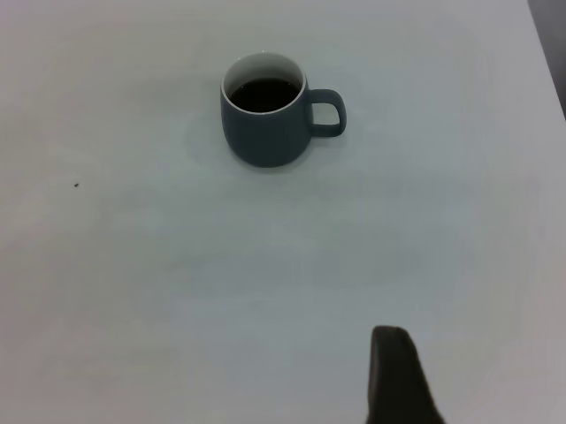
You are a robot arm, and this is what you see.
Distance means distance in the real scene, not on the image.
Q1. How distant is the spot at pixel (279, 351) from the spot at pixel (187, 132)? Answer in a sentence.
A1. The distance of the spot at pixel (187, 132) from the spot at pixel (279, 351) is about 27.1 cm.

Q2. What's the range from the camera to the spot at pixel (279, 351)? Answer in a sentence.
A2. Looking through the camera, the spot at pixel (279, 351) is about 47.6 cm away.

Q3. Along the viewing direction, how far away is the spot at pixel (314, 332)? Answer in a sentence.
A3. The camera sees the spot at pixel (314, 332) at a depth of 48.3 cm.

